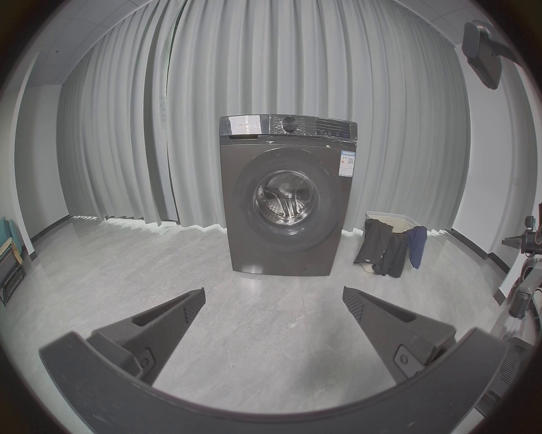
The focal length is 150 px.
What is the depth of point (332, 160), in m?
0.57
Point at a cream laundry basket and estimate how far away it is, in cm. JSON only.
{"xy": [401, 223], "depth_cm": 87.4}
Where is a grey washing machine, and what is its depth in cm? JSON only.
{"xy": [288, 167], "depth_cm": 60.2}
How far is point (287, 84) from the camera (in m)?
0.84
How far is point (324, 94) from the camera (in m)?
0.86
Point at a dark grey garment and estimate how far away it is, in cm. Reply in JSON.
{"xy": [377, 231], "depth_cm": 71.7}
